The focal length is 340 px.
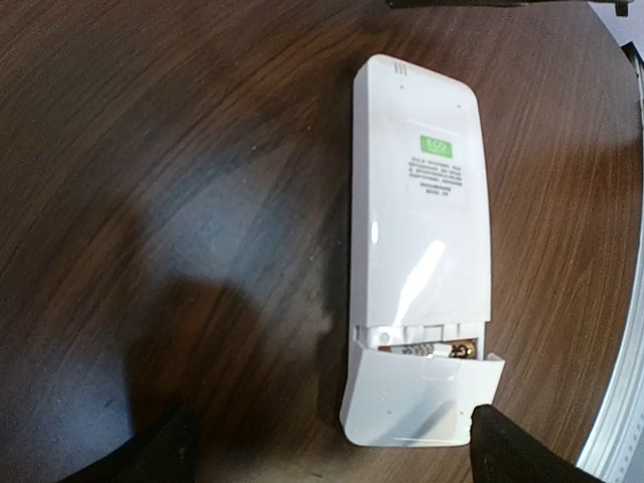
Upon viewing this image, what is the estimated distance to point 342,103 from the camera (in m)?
0.126

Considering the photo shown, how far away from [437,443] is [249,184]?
0.374 ft

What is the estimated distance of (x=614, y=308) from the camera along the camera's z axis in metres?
0.189

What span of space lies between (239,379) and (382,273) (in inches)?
2.28

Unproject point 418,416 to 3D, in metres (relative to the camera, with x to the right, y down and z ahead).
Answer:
(0.030, 0.057, 0.105)

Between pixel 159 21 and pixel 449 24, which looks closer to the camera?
pixel 159 21

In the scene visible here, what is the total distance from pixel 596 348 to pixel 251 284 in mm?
224

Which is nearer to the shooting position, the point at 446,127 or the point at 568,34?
the point at 446,127

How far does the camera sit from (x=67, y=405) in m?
0.081

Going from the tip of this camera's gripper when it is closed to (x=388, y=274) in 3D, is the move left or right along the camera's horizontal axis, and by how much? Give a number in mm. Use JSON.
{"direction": "right", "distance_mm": 17}

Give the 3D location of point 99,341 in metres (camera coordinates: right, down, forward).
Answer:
(-0.074, 0.029, 0.088)

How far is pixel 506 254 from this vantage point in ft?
0.487

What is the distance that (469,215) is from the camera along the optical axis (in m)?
0.119

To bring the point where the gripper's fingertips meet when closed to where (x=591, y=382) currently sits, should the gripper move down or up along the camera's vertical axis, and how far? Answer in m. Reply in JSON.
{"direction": "down", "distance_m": 0.036}

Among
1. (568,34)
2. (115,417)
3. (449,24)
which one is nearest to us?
(115,417)

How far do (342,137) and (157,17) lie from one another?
9.4cm

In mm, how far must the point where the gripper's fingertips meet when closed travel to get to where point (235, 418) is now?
34

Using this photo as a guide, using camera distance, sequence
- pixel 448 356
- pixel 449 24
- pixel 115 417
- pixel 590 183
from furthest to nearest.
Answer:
pixel 590 183, pixel 449 24, pixel 448 356, pixel 115 417

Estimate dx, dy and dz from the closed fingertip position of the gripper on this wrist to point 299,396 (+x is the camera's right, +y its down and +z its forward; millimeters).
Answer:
(-12, -3, 16)

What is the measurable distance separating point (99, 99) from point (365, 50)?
0.112 metres

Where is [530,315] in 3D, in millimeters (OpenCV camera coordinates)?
(103, 33, 151)

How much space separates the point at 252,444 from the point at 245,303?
4.9cm

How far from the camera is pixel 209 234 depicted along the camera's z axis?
0.104 m

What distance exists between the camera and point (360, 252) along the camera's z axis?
0.359 feet

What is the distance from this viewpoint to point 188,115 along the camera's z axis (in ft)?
0.345

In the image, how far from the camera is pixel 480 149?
126mm

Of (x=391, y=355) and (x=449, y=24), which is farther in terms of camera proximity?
(x=449, y=24)
